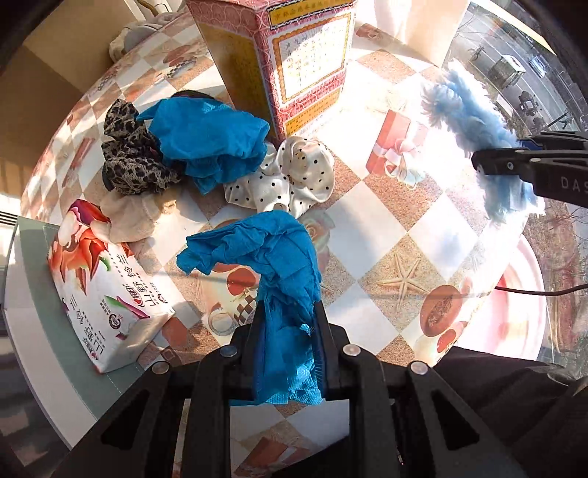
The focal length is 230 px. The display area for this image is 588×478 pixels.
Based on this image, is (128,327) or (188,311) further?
(188,311)

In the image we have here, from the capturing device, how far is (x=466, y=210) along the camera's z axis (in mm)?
206

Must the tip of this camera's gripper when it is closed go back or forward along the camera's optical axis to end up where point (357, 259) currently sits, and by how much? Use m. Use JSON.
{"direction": "forward", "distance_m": 0.084}

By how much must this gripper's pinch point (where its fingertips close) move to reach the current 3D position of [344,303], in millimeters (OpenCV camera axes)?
(54, 16, 80)

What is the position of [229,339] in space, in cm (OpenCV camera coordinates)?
(-6.2, 9.3, 21.8)

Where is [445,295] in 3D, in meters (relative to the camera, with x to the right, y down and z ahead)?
(0.172, 0.049, 0.202)

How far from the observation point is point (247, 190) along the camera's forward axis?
0.213 m

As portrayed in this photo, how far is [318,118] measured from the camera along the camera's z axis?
0.229 meters

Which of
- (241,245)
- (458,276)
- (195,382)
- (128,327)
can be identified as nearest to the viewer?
(195,382)

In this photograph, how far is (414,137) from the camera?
21.9cm

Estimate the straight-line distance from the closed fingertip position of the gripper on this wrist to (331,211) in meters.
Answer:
0.124

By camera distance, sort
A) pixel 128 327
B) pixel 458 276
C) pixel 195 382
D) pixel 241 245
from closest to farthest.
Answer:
pixel 195 382
pixel 241 245
pixel 128 327
pixel 458 276

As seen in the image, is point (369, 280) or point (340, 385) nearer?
point (340, 385)

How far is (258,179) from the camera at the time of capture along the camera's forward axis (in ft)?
0.678

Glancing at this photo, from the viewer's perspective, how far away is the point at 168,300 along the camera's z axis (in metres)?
0.225

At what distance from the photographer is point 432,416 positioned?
42 millimetres

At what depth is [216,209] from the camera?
0.750ft

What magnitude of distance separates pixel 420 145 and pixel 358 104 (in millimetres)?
91

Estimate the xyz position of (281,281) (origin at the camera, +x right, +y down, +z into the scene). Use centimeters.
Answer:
(-0.3, 1.4, 10.4)

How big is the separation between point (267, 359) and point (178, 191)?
218 mm

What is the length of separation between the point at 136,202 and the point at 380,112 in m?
0.313

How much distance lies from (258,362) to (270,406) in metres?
0.177

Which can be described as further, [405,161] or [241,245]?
[405,161]

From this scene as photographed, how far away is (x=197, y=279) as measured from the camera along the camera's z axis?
224 mm

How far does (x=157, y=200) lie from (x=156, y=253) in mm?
62

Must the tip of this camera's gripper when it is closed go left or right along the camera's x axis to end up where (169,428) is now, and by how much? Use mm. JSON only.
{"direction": "left", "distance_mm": 37}

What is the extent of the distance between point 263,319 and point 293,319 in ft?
0.049
